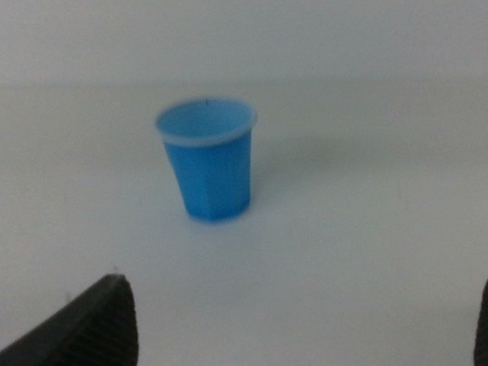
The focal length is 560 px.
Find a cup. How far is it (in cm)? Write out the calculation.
Location: (204, 125)
Edge pixels: (206, 98), (206, 220)
Apparent size = 220 - 98 = 122 px
Actual size ≈ 9.0 cm
Depth = focal length × actual size / apparent size = 560 × 9.0 / 122 = 41.3 cm
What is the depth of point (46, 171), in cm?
48.7
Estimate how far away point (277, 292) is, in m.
0.35
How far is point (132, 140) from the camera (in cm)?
53.4
